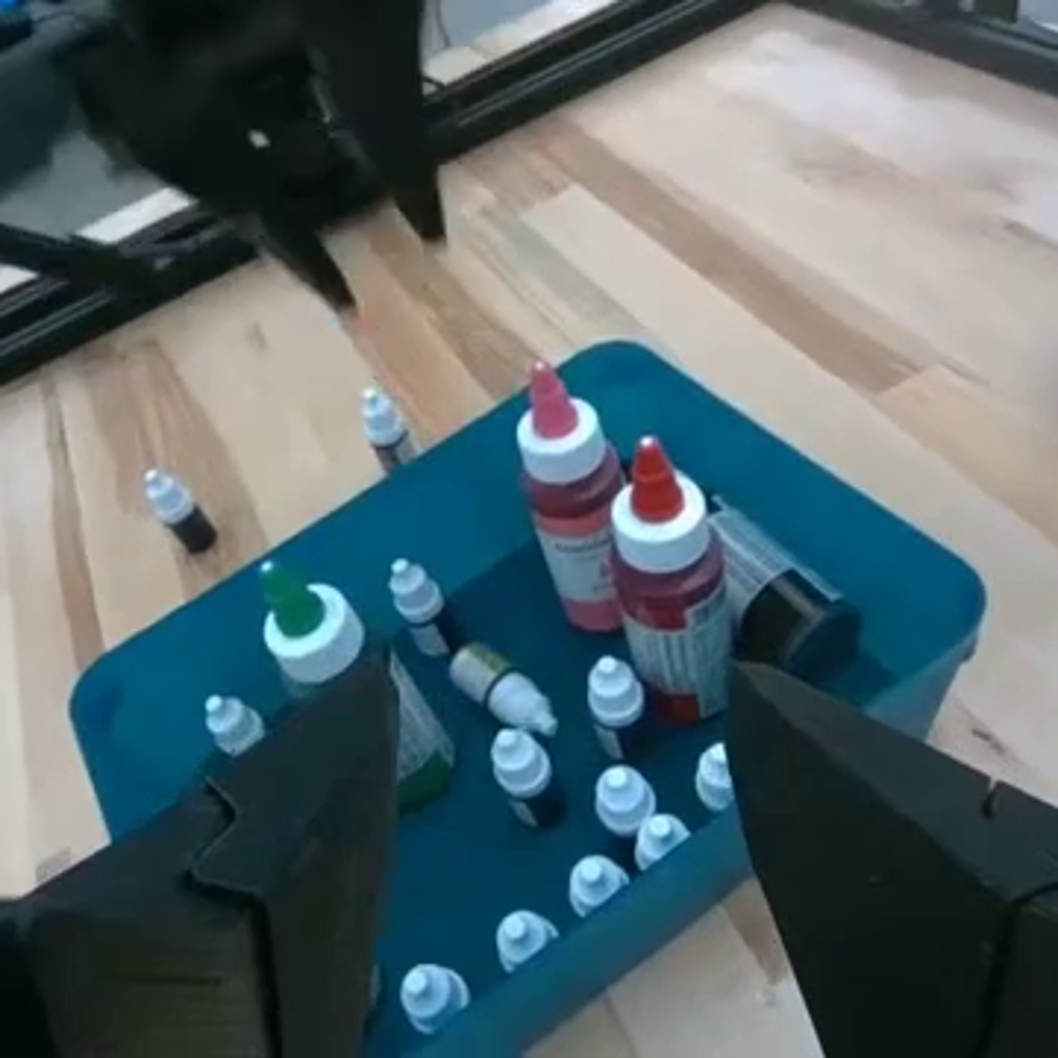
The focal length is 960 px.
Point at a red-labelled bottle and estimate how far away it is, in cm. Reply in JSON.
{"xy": [668, 553], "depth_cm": 27.3}
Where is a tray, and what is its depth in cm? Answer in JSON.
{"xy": [442, 515], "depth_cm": 36.6}
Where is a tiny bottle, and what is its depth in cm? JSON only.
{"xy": [518, 759], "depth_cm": 30.2}
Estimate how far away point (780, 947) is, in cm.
28.2
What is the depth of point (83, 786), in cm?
39.3
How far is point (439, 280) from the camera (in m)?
0.57
